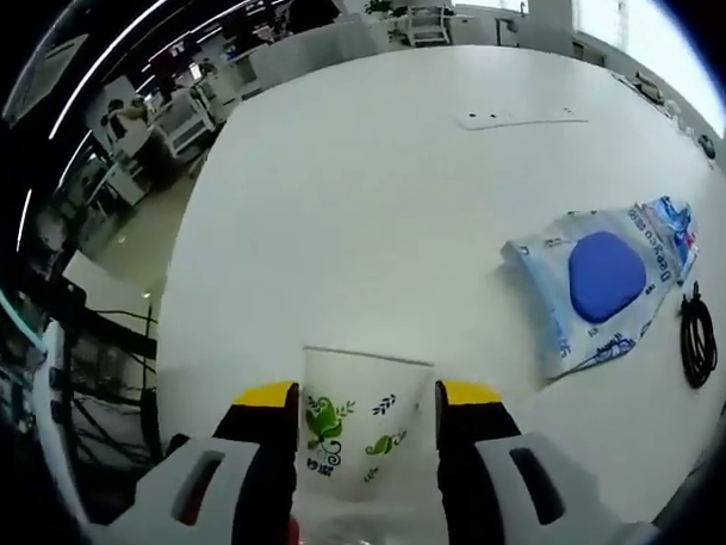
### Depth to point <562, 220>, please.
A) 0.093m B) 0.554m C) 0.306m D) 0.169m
D

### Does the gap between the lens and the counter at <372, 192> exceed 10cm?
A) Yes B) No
A

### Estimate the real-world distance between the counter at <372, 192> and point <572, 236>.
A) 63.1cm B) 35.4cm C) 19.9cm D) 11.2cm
C

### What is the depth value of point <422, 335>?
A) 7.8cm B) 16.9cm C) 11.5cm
B

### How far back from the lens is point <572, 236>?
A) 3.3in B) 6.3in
B

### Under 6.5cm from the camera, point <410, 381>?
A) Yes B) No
B

